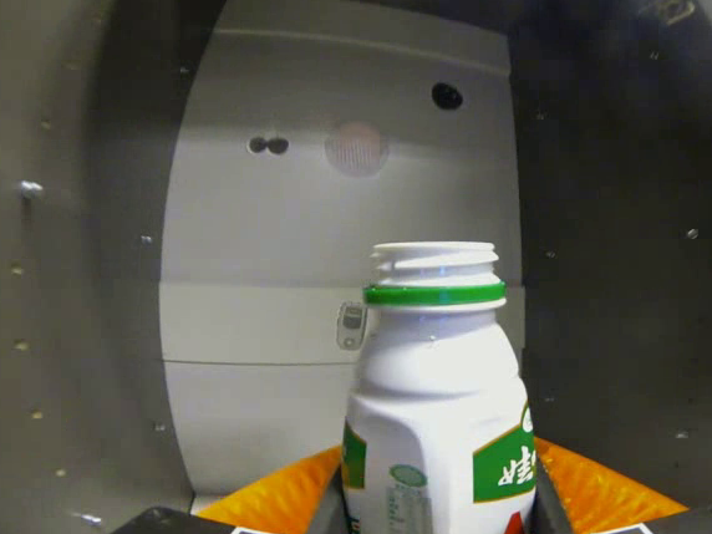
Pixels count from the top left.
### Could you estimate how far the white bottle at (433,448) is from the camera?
8.6 centimetres

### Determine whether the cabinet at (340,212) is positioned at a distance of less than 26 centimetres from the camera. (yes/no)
no

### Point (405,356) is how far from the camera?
9.7 centimetres

